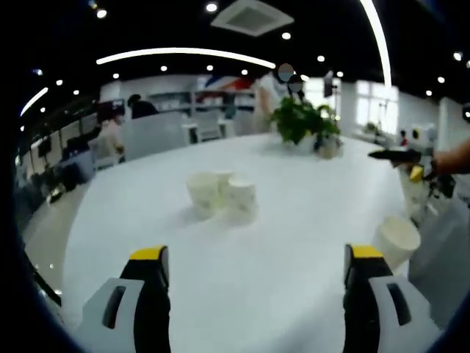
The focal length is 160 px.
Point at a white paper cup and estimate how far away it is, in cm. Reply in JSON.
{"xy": [203, 184], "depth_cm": 30.0}
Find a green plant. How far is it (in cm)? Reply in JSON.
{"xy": [297, 120], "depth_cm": 67.9}
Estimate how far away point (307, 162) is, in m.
0.670
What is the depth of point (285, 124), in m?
0.746
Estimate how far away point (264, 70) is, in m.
5.457
